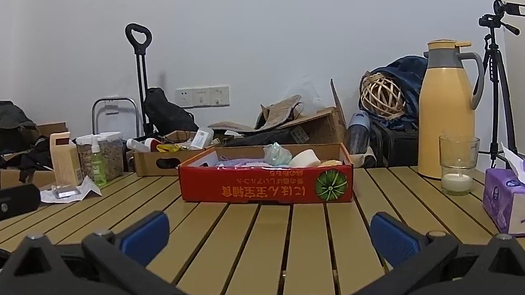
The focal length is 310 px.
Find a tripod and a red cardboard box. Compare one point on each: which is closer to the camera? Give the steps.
Tripod: at (492, 59), depth ≈ 93.2 cm
Red cardboard box: at (202, 181), depth ≈ 56.9 cm
Comparison: 56.9 < 93.2
Answer: red cardboard box
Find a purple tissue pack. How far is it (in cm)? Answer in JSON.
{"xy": [520, 209], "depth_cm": 30.5}
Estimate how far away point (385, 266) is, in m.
0.323
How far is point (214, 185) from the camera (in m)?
0.566
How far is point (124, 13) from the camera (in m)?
1.350
